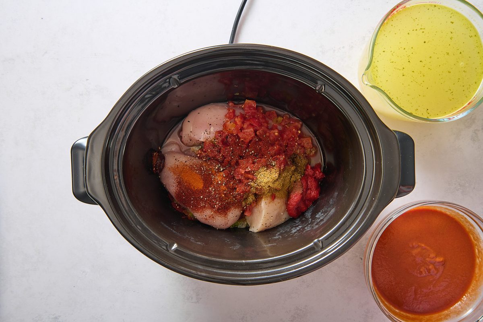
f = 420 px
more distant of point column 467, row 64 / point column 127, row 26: Point column 127, row 26
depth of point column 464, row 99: 0.557m
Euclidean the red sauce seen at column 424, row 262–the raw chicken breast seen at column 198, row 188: 0.329m
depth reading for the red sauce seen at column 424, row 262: 0.583m
